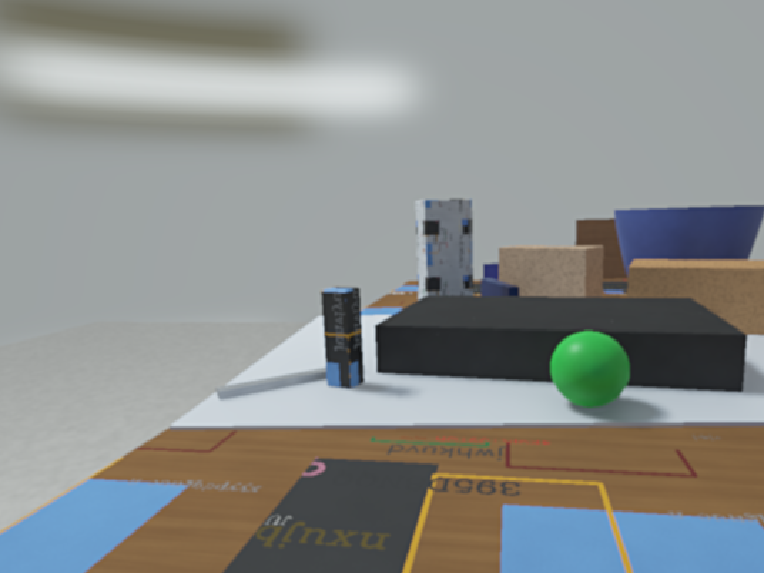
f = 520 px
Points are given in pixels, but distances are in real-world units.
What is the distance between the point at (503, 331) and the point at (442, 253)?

16.5 cm

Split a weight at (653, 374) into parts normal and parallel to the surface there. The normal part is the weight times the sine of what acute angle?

0 deg

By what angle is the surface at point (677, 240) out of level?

77 deg

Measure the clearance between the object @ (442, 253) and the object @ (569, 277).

8.0 cm

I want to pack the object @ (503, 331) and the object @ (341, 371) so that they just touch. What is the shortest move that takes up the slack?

1.9 cm

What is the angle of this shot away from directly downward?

83 deg

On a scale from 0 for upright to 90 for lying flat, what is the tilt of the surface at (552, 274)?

0 deg

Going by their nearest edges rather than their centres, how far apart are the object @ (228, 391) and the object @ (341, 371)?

0.7 cm

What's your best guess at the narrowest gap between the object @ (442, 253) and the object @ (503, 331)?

0.6 cm

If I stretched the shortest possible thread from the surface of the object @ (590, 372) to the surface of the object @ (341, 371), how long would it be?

11.6 cm

